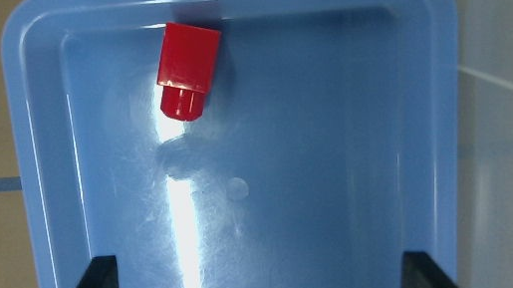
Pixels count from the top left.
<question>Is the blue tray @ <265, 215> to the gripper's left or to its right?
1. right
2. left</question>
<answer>1.</answer>
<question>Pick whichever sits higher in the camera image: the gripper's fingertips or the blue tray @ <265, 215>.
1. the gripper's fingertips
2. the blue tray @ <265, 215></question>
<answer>2.</answer>
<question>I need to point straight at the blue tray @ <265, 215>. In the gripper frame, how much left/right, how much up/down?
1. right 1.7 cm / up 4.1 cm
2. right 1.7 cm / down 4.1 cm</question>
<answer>2.</answer>
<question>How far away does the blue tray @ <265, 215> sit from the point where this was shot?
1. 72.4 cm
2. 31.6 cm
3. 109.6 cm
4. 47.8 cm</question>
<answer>2.</answer>
